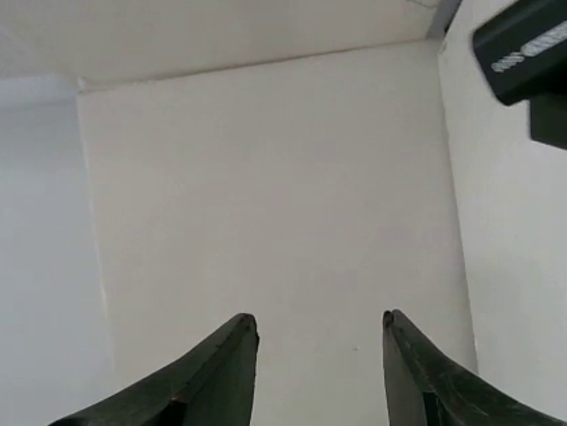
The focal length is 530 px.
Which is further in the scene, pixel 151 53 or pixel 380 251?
pixel 380 251

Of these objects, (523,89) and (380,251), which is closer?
(523,89)

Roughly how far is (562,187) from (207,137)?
1.901 feet

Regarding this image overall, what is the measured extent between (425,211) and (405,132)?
0.422 feet

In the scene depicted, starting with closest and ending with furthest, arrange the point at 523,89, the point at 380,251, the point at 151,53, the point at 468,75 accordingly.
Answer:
the point at 523,89 → the point at 468,75 → the point at 151,53 → the point at 380,251

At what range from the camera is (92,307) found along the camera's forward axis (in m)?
0.843

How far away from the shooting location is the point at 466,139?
70.9 cm

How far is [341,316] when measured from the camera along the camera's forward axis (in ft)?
2.740

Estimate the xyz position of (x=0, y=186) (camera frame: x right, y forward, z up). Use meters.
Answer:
(-0.434, 0.868, 0.040)

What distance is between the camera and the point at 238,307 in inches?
33.68

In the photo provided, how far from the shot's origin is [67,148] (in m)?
0.857

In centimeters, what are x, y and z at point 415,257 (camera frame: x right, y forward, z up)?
(20.9, 82.3, -7.0)

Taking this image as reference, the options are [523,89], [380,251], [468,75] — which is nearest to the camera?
[523,89]

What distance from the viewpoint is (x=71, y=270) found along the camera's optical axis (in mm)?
849

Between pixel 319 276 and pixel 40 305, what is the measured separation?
1.424 feet

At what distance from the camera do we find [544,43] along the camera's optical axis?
0.416ft

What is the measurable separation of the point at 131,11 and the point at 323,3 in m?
0.239

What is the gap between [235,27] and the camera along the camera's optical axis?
2.429 ft

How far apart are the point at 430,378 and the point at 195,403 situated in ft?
0.131

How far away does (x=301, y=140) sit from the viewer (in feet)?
2.802

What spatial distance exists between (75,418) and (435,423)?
5.2cm

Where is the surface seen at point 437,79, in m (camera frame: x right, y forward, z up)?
(0.242, 0.830, 0.209)
